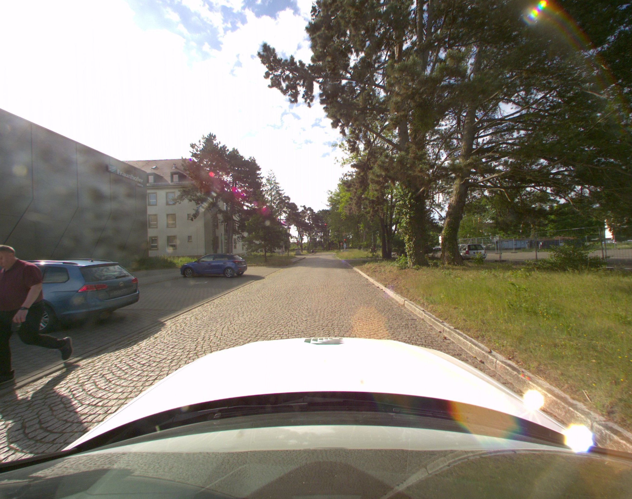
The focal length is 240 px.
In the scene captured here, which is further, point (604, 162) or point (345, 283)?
point (345, 283)

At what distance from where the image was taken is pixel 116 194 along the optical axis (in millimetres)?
21567

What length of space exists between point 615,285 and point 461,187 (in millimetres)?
8102

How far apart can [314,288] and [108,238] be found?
21.7m

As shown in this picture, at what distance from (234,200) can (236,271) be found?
23687mm

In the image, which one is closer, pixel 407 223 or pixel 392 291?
pixel 392 291

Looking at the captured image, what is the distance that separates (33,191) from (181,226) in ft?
71.8

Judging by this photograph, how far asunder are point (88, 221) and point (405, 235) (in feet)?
78.5

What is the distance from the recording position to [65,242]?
17.2m

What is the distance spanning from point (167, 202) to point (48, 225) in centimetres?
2380

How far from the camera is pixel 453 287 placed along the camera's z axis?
244 inches

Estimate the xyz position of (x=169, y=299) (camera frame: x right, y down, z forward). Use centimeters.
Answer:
(-529, 177, 827)

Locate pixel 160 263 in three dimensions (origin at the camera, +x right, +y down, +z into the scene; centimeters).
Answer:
(-1441, 137, 2126)

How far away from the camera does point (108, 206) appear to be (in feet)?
68.0

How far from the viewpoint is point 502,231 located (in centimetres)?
1715

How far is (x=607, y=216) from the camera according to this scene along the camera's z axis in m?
8.94

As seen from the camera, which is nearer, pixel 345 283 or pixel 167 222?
pixel 345 283

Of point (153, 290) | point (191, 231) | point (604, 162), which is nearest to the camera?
point (604, 162)

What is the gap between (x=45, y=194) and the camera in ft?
52.6

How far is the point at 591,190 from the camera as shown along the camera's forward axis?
807 centimetres

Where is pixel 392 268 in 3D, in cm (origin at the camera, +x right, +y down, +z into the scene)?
(384, 108, 1262)

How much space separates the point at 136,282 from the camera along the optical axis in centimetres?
644

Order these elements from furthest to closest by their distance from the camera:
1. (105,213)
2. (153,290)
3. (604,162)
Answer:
(105,213)
(153,290)
(604,162)
